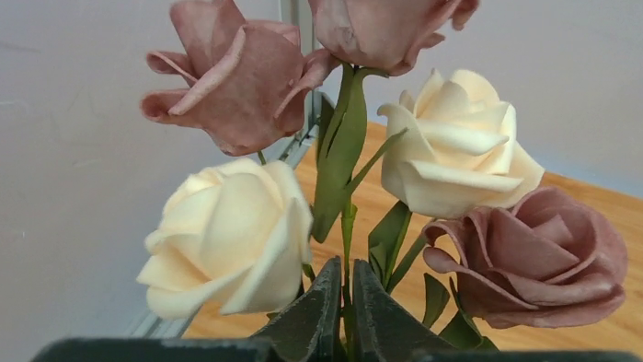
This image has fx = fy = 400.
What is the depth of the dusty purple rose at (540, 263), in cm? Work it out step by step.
Actual span ~ 4.2 cm
Endpoints: (458, 289), (621, 238)
Span in the image = sqrt((621 - 458)**2 + (289 - 238)**2) = 171 px
Distance = focal length * actual span / span in the image = 400 * 4.2 / 171 = 9.8 cm
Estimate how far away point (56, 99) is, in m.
0.209
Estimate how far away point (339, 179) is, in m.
0.119
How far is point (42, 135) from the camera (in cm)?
20.8
